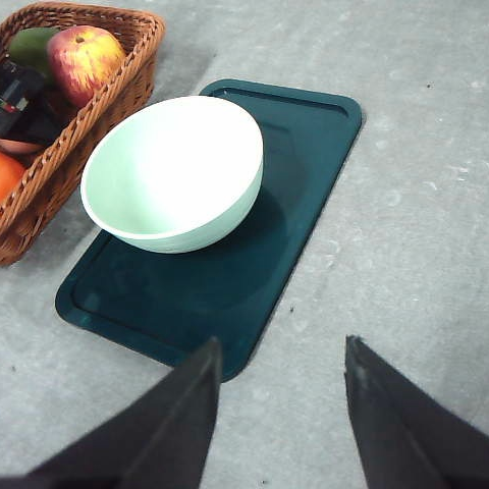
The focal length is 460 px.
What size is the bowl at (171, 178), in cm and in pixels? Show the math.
Actual size ≈ 12.4 cm
Edges: (83, 174), (261, 174)
Size in pixels = 261 − 83 = 178 px
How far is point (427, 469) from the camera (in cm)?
6.9
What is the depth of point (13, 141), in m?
0.389
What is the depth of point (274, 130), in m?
0.409
